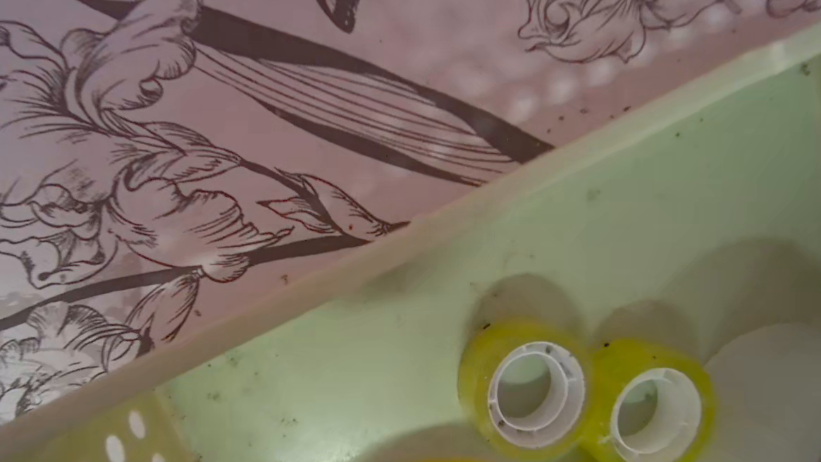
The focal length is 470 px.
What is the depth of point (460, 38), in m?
0.158
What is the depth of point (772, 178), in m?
0.179
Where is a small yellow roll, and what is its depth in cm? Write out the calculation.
Position in the image: (653, 454)
Endpoints: (590, 407), (712, 418)
Size in pixels = √((712 − 590)² + (418 − 407)²) = 122 px
Actual size ≈ 4.4 cm
Depth = focal length × actual size / size in pixels = 470 × 4.4 / 122 = 17.0 cm
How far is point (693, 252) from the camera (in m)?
0.179
